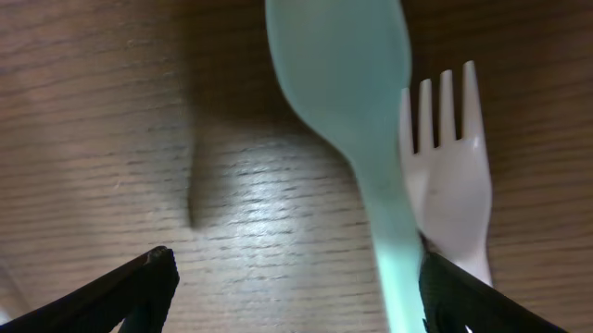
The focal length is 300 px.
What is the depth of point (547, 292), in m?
0.109
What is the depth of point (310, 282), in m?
0.115
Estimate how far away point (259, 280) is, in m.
0.116
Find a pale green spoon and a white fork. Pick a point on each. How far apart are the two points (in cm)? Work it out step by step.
Pale green spoon: at (338, 38), depth ≈ 7.8 cm
White fork: at (446, 170), depth ≈ 9.0 cm
Gap across the image ≈ 4.9 cm
Depth gap = 9.0 - 7.8 = 1.2 cm
Distance = sqrt(gap across the image^2 + depth gap^2) = sqrt(4.9^2 + 1.2^2) = 5.0 cm
